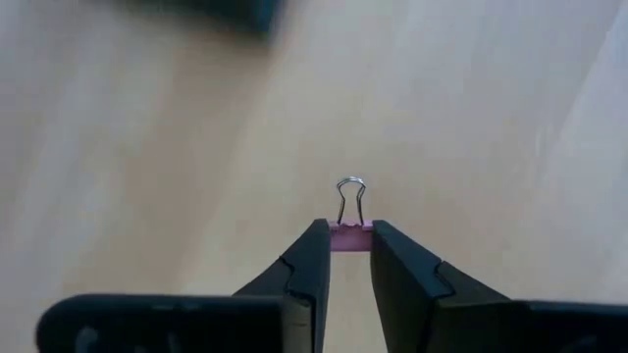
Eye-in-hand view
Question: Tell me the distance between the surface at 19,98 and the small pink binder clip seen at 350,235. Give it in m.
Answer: 0.181 m.

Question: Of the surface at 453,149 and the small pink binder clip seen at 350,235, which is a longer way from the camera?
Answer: The surface at 453,149.

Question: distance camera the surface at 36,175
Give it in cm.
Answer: 16.0 cm.

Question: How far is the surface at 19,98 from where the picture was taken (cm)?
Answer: 15.9 cm.

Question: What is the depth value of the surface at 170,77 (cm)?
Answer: 15.6 cm.

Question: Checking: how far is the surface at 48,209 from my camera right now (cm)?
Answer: 16.0 cm.

